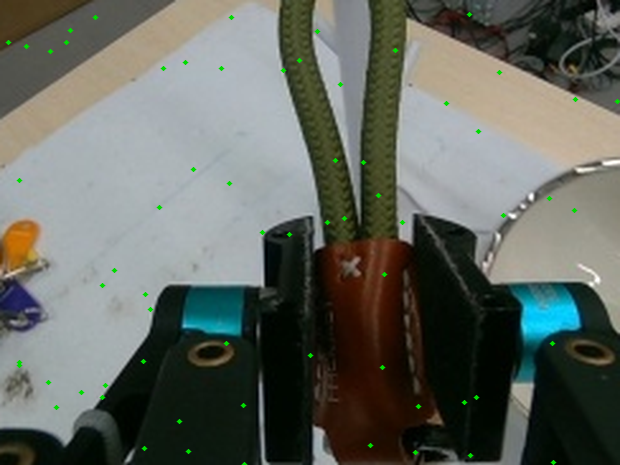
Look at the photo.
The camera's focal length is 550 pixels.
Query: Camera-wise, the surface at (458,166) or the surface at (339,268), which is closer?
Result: surface at (339,268)
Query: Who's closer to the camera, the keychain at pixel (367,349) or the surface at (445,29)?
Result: keychain at pixel (367,349)
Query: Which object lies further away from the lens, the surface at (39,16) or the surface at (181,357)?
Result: surface at (39,16)
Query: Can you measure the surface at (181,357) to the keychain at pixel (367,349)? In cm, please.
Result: 3.5
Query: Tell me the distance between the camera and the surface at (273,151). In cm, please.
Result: 40.7
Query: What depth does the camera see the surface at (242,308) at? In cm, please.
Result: 8.4
